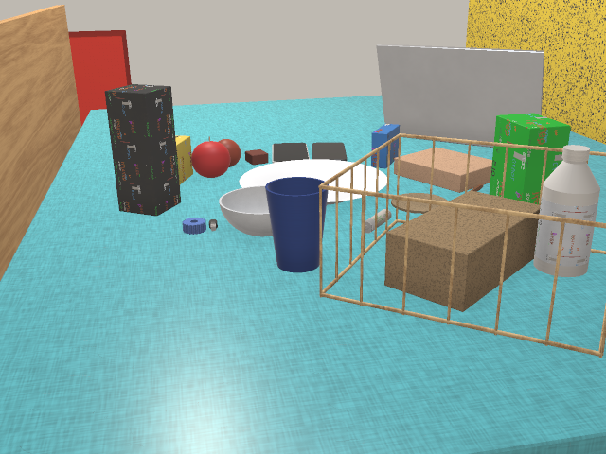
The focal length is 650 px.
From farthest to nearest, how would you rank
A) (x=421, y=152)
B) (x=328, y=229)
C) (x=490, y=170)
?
(x=421, y=152) → (x=490, y=170) → (x=328, y=229)

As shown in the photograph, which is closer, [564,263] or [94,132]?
[564,263]

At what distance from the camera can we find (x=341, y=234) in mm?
961

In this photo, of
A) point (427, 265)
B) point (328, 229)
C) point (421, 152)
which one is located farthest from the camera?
point (421, 152)

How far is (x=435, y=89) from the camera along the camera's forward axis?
140.4cm

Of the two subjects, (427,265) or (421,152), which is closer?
(427,265)

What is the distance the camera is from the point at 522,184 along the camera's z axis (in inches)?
35.90

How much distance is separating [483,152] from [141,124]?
0.737 meters

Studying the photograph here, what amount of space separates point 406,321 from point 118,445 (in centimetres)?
33.1

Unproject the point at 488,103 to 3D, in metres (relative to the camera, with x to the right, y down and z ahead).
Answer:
(0.386, -0.258, 1.362)

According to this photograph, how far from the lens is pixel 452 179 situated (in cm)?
113.6

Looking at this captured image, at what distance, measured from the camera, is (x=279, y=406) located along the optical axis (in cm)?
57.9

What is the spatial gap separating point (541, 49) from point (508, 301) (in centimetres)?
109.9

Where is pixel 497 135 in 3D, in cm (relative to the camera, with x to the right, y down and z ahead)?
(28.8, -13.5, 96.5)

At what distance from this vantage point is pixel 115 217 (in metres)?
1.043

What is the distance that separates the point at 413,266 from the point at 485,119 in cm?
73.1

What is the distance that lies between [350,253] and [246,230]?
6.71 inches

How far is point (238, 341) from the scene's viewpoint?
26.85 inches

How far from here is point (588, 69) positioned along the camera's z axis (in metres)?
1.468

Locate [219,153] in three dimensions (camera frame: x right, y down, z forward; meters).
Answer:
(-0.154, -0.135, 1.203)

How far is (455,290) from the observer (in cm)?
73.2

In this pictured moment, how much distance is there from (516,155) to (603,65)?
2.158 ft
